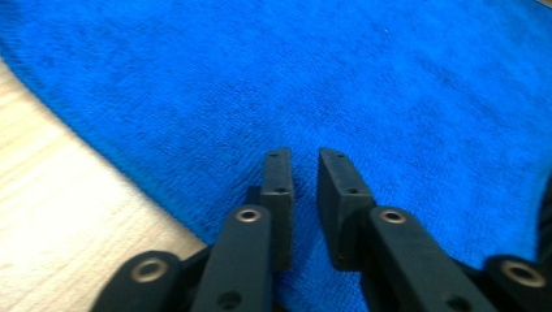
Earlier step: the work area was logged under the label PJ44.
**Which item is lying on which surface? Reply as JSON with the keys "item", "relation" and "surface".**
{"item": "blue cloth", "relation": "on", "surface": "light wooden surface"}

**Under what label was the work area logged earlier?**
The work area was logged under the label PJ44.

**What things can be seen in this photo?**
A cloth, a wooden surface and gripper jaws.

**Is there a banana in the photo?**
No, there is no banana in the photo.

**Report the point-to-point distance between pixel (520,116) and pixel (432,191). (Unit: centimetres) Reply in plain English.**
Roughly 10.5 centimeters in a straight line.

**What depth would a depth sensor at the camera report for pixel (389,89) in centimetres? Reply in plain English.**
The depth is 15.6 centimeters.

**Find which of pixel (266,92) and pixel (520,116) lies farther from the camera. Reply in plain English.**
Farther: pixel (520,116)

